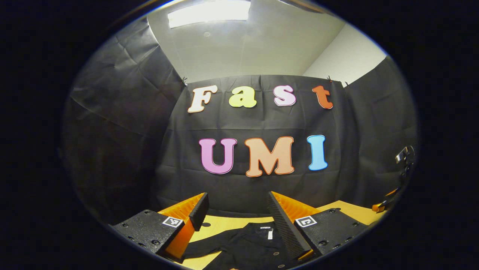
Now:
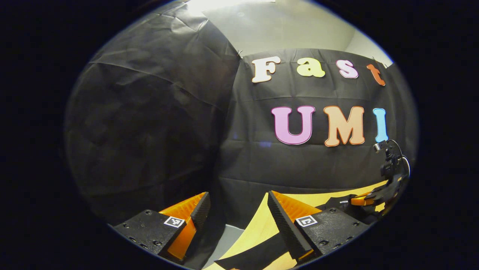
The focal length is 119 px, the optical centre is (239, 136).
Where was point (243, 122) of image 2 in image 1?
[174, 151]
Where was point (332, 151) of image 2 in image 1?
[256, 181]
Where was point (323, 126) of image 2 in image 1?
[245, 157]
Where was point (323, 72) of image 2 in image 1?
[254, 102]
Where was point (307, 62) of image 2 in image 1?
[241, 91]
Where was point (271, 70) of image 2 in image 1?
[206, 100]
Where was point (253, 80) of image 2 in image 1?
[188, 110]
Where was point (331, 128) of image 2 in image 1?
[252, 160]
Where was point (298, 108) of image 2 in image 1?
[222, 141]
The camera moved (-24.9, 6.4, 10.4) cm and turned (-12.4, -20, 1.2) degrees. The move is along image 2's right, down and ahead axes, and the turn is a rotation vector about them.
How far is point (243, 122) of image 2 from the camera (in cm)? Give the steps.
Same point in image 1: (174, 151)
Lens distortion: too large to triangulate
Depth by eye: about 98.8 cm
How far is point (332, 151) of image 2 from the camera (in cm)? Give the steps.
Same point in image 1: (256, 181)
Lens distortion: too large to triangulate
Depth by eye: about 62.2 cm
